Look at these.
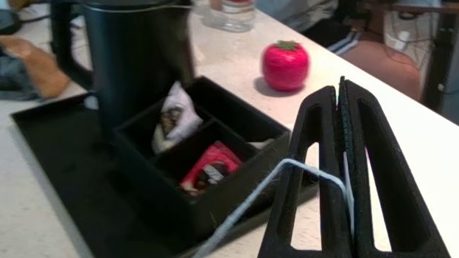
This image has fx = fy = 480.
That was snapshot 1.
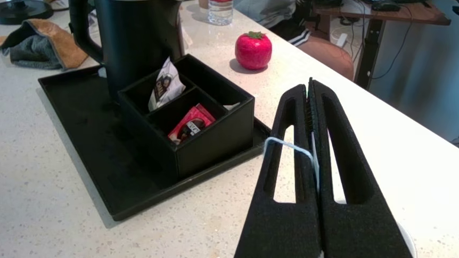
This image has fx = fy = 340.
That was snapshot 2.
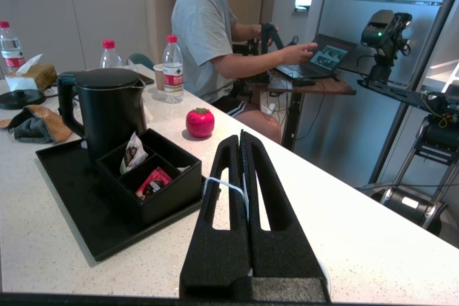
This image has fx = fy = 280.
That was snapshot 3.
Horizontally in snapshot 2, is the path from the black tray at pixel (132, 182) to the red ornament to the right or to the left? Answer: Right.
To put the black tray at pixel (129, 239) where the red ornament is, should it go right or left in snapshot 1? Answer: Right.
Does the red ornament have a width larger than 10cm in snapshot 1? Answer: No.
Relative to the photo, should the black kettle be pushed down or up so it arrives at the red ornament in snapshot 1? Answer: Down.
